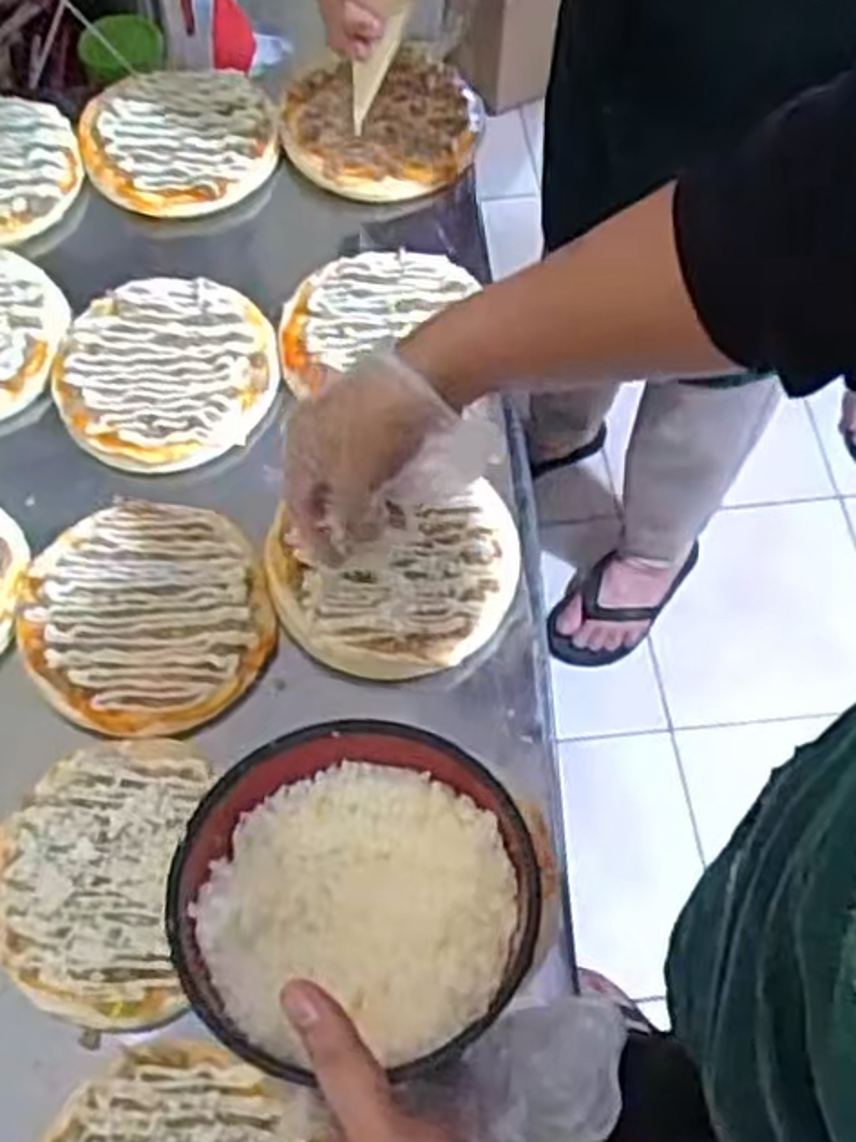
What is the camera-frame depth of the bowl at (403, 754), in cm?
45.7
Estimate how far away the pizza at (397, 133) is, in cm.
86.2
